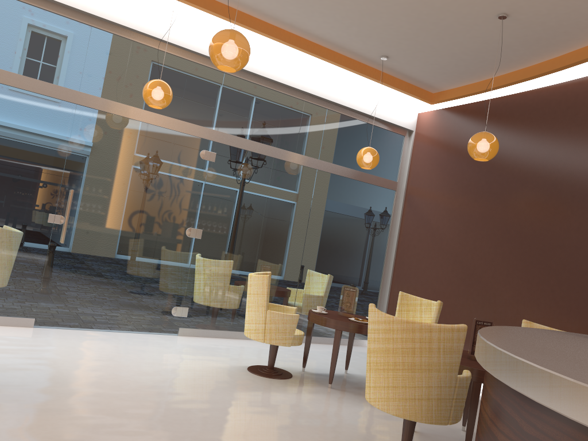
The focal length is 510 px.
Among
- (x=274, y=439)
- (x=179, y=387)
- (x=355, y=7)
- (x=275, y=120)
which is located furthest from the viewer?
(x=275, y=120)

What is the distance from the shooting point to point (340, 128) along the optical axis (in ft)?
24.7

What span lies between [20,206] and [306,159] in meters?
3.66

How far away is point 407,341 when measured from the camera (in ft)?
10.8

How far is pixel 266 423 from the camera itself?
379 cm

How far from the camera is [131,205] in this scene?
237 inches

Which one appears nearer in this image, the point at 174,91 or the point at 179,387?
the point at 179,387

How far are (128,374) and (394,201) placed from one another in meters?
5.08

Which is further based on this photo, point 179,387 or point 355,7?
point 355,7

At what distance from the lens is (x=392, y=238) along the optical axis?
321 inches

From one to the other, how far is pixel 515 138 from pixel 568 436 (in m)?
5.82

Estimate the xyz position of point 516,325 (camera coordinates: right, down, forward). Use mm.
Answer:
(2644, 1245, 6050)

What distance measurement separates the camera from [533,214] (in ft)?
20.0

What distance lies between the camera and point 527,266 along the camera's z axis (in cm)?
605

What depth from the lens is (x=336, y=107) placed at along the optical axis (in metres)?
7.48

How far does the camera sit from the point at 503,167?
6.62 meters

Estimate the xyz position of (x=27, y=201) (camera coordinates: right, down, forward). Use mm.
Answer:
(-2852, -200, 5456)

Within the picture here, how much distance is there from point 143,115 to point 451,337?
442 cm

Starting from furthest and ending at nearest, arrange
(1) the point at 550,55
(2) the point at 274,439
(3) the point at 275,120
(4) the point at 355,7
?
(3) the point at 275,120 > (1) the point at 550,55 > (4) the point at 355,7 > (2) the point at 274,439

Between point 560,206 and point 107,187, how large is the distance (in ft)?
17.1

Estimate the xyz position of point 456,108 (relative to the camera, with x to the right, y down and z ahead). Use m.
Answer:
(2.40, -1.66, 7.52)

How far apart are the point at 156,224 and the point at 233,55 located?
316 cm

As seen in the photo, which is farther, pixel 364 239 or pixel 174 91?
pixel 364 239
